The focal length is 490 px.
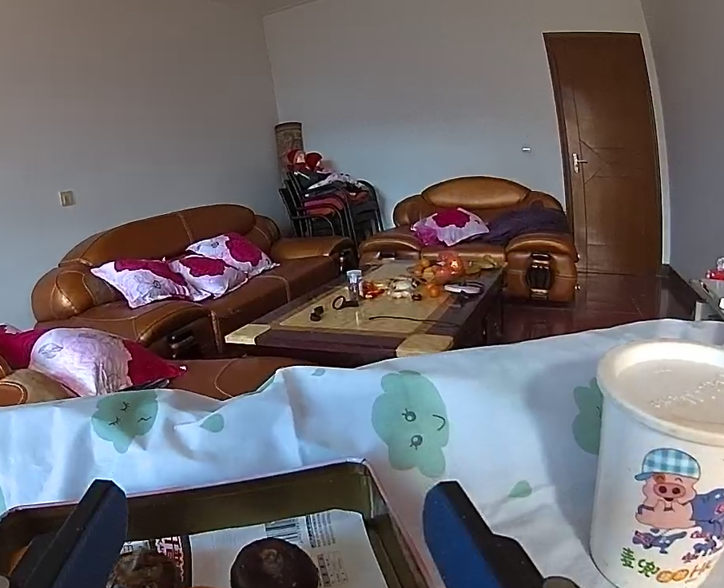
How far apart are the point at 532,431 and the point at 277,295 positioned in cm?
254.4

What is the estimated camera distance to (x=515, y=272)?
312.7 centimetres

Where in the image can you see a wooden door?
[602, 151]

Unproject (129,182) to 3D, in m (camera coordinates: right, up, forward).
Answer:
(-1.497, 0.778, 2.930)

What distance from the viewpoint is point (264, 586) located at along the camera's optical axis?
0.585ft

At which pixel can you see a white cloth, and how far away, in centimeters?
(187,446), 25.2 centimeters

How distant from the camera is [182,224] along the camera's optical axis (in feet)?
10.043

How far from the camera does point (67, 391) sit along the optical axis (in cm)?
106.8

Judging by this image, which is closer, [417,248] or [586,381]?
[586,381]

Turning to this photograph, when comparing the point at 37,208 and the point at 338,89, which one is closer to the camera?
the point at 37,208

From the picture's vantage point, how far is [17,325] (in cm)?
216.0

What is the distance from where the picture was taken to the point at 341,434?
0.265m

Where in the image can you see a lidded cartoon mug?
[690,470]

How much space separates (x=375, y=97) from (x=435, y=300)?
9.814 feet

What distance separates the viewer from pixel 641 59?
339.5 centimetres

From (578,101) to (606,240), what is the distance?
3.909 feet

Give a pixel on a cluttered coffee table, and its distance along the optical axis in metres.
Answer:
(371, 311), 1.796 metres

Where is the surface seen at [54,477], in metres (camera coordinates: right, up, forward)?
(-0.183, -0.108, 0.238)

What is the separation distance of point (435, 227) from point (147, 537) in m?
3.430

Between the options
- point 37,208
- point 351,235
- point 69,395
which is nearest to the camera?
point 69,395

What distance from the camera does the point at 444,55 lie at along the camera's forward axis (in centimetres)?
395.9
